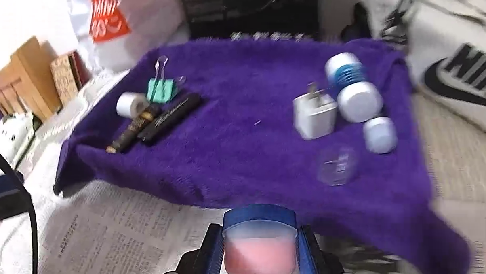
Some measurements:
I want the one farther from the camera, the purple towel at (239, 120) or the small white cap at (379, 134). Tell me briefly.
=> The purple towel is the more distant one.
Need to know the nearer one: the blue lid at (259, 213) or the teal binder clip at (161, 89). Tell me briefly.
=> Closer: the blue lid
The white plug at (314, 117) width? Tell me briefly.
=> Somewhere near 37 mm.
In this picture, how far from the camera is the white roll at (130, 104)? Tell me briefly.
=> 242 mm or so.
